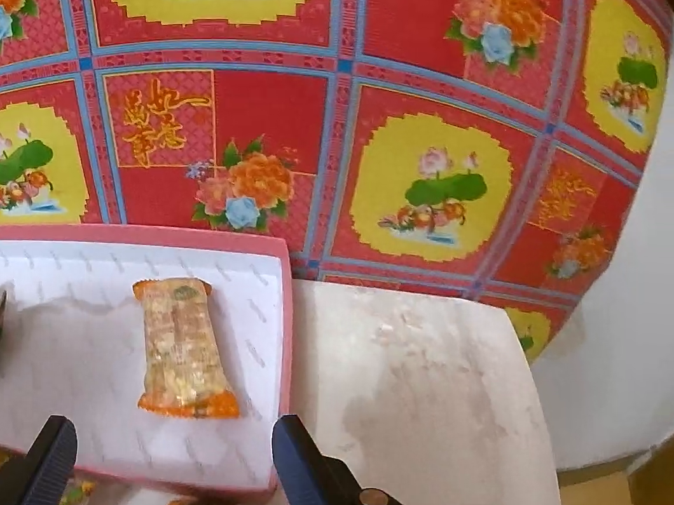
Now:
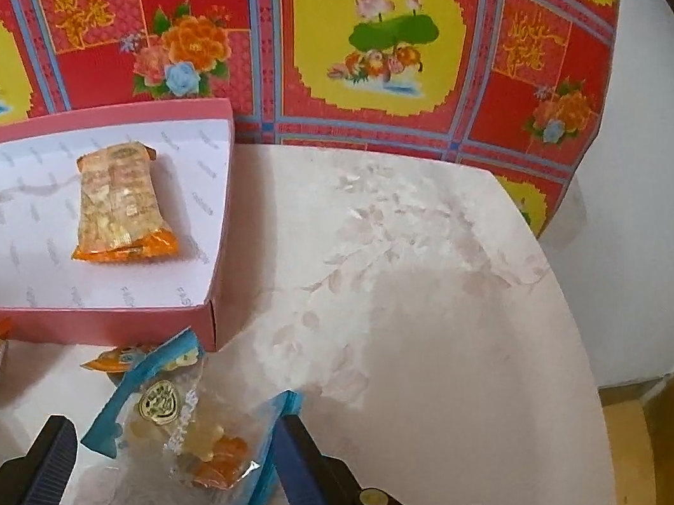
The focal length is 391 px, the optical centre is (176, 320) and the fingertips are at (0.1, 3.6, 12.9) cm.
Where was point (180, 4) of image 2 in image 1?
[253, 141]
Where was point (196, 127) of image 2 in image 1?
[249, 260]
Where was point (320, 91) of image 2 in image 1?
[368, 237]
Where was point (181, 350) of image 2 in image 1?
out of view
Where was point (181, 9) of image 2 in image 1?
[253, 145]
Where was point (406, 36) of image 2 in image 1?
[457, 193]
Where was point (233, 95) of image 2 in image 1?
[287, 233]
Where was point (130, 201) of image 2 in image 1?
[195, 356]
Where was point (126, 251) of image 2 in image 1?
[191, 410]
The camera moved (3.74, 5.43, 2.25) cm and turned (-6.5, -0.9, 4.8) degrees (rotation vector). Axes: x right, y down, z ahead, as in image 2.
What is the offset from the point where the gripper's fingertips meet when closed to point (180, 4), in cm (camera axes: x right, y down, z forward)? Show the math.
In image 1: (253, 141)
Lens distortion: too large to triangulate
Estimated depth ≈ 17.8 cm
Right of the camera ≈ 0.3 cm
Down from the camera ≈ -19.0 cm
From the fingertips = (right, down, depth) − fingertips = (0.3, -19.0, 17.8) − (0.1, 3.6, 12.9) = (0.2, -22.6, 4.9) cm
Would the fingertips close on that exact spot? no
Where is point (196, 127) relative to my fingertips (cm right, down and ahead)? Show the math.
In image 1: (249, 260)
Lens distortion: too large to triangulate
Estimated depth ≈ 24.4 cm
Right of the camera ≈ 1.4 cm
Down from the camera ≈ -13.2 cm
From the fingertips = (right, down, depth) − fingertips = (1.4, -13.2, 24.4) − (0.1, 3.6, 12.9) = (1.3, -16.8, 11.5) cm
Would the fingertips close on that exact spot? no
